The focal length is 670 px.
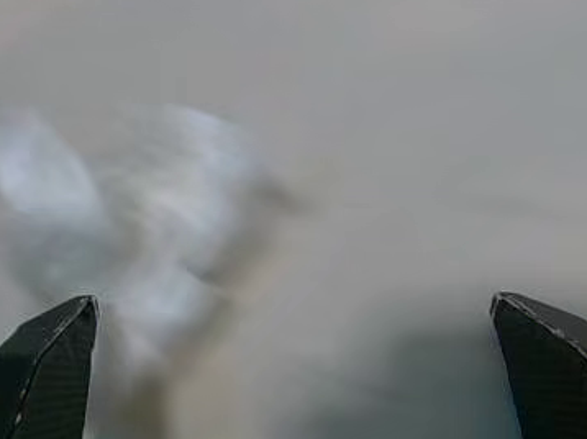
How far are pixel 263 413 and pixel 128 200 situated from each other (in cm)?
4.6

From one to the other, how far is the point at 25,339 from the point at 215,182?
1.93 inches

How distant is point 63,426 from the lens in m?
0.086

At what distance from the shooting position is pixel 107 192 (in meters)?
0.124

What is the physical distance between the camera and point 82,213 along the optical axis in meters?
0.123

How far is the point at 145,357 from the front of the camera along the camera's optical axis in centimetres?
11.5

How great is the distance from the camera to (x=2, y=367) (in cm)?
7.9

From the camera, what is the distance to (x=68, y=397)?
8.9cm

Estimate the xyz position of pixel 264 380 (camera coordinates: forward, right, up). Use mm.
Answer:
(111, -5, -27)

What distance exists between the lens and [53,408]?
0.083m

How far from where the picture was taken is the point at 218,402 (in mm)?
111

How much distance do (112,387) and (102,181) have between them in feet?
0.127

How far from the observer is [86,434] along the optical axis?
11.1 cm

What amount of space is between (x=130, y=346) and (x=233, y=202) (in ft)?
0.105

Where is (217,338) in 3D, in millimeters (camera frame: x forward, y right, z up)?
(115, -13, -21)

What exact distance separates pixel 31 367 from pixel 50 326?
0.014 metres

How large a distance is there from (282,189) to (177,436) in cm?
4.8

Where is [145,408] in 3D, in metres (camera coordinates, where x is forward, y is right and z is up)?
(0.112, -0.026, -0.033)
